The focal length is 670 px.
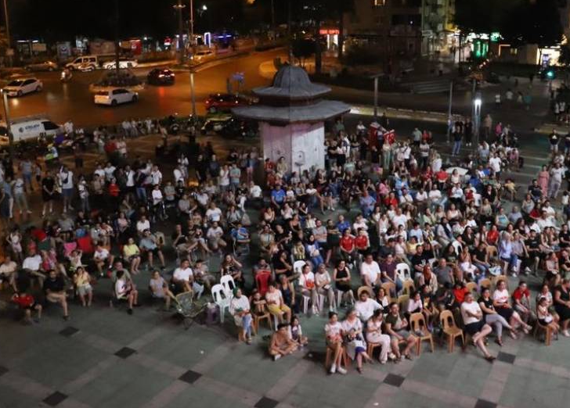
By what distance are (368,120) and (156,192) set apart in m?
22.4

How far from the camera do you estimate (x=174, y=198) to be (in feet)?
70.1

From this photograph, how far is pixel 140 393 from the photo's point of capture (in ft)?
39.8

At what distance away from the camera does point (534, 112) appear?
42.4 m

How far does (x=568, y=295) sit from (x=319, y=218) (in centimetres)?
868

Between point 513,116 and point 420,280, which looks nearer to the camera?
point 420,280

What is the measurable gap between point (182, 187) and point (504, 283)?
1112 cm

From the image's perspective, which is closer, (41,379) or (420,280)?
(41,379)

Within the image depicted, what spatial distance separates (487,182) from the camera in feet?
71.7

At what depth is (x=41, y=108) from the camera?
4346 cm

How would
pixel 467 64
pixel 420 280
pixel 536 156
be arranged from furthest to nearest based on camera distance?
pixel 467 64, pixel 536 156, pixel 420 280

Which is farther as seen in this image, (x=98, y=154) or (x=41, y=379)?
(x=98, y=154)

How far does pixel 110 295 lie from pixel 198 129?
67.0ft

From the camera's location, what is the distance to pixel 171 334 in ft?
46.7

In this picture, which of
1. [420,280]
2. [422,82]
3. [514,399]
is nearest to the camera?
[514,399]

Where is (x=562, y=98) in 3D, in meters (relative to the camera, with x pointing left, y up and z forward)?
(-18.32, 6.95, 43.98)

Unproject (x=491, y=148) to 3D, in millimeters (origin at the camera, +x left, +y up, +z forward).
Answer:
(-8433, 2292, 27355)

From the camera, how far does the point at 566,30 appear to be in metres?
65.7

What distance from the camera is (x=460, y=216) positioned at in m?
18.2

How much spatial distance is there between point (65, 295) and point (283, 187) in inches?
321

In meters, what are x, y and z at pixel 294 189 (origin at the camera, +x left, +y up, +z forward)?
(-0.29, 0.47, 21.35)

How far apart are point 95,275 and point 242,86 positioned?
39.0 metres

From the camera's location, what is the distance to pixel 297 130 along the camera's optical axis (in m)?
24.0
